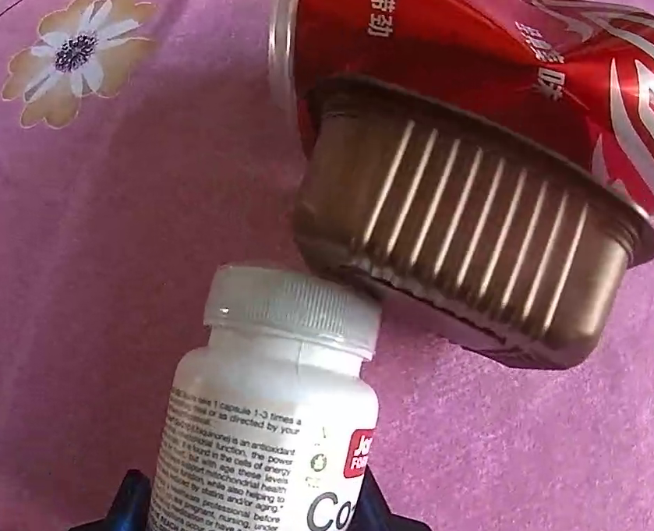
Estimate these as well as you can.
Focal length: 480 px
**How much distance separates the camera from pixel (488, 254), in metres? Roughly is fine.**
Its depth is about 0.08 metres.

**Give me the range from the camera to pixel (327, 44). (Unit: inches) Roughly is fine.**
4 inches from the camera.

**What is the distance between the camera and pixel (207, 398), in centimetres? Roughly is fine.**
Pixel (207, 398) sits about 8 centimetres away.

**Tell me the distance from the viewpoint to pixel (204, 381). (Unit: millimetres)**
About 86 millimetres.

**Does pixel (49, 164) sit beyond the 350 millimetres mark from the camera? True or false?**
False.

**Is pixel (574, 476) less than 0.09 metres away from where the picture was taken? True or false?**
False.

